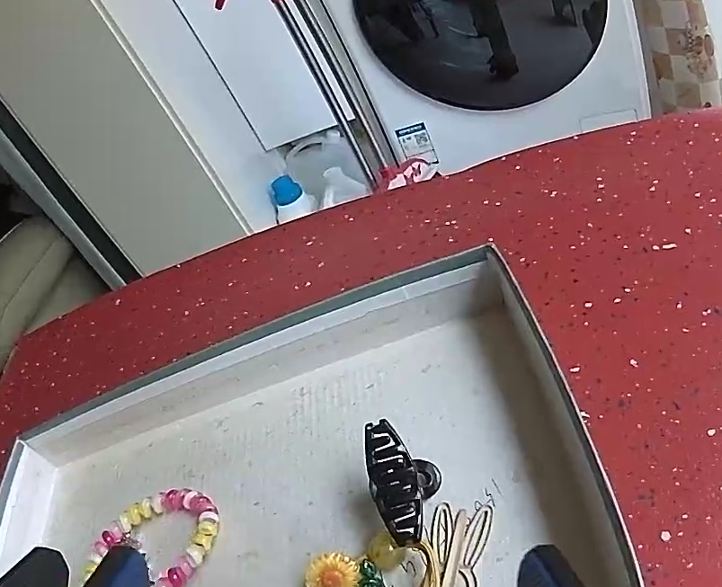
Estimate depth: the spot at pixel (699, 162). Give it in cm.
approx. 28.6cm
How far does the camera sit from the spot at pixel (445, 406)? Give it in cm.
approx. 22.5cm
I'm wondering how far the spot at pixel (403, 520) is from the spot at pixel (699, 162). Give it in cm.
approx. 27.4cm
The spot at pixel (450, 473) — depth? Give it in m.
approx. 0.201m
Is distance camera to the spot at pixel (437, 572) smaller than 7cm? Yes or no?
no
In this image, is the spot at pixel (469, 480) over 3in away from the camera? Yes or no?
yes
